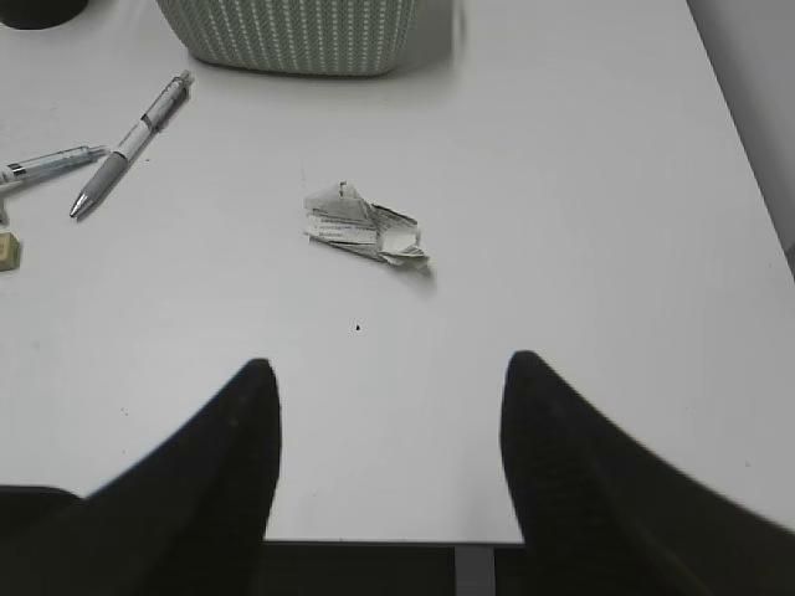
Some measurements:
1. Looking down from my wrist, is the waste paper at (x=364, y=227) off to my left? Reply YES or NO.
YES
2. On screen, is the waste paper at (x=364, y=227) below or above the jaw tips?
above
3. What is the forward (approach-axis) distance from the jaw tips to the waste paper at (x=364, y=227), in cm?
about 26.4 centimetres
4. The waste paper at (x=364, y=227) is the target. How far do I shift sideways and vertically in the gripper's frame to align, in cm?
left: 1.4 centimetres, then down: 5.9 centimetres
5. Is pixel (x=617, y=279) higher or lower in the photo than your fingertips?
higher
